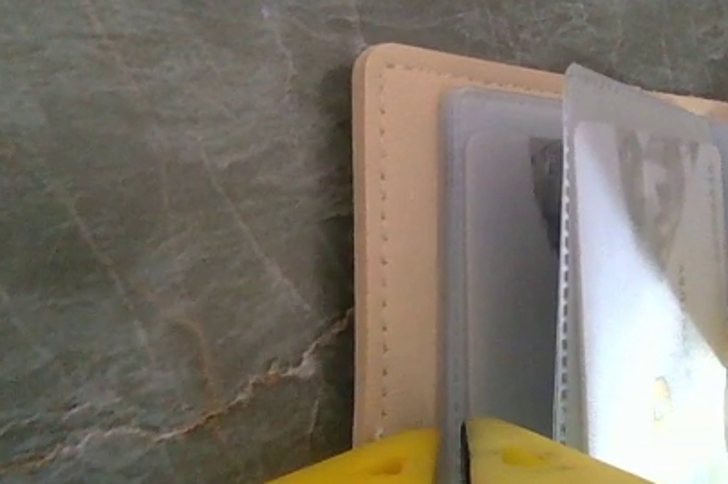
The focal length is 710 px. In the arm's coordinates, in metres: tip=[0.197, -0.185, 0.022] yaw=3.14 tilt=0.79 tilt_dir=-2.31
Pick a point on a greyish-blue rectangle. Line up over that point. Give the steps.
Greyish-blue rectangle: pixel (497, 286)
Spot straight below the gripper: (400, 439)
Error right in the image ≈ 0.015 m
Error up in the image ≈ 0.022 m
Image right, in the arm's axes = (cos(yaw), sin(yaw)) = (cos(3.14), sin(3.14)) = (-1.000, 0.002)
Image up, in the arm's axes = (-sin(yaw), cos(yaw)) = (-0.002, -1.000)
Move = error right * image right + error up * image up = 0.015 * (-1.000, 0.002) + 0.022 * (-0.002, -1.000) = (-0.015, -0.022) m
Target = tip + move = (0.197, -0.185) + (-0.015, -0.022) = (0.182, -0.207) m
Distance to move = sqrt((-0.015)^2 + (-0.022)^2) = 0.027 m
Lined up to begin with (within 0.02 m)? 0.027 >= 0.02, so no
